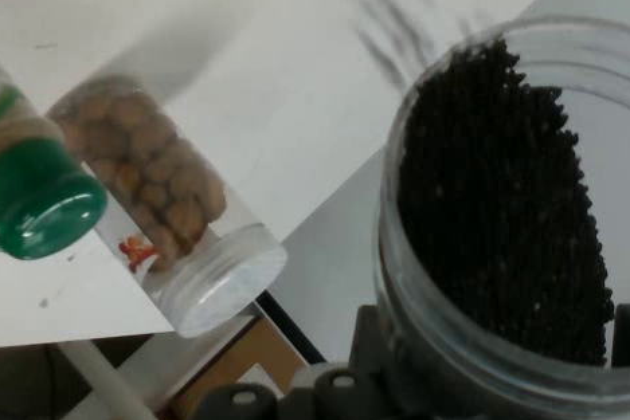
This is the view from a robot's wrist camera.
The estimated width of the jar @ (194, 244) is 6.1cm.
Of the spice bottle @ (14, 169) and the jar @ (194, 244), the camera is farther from the jar.
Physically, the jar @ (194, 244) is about 13.2cm in length.
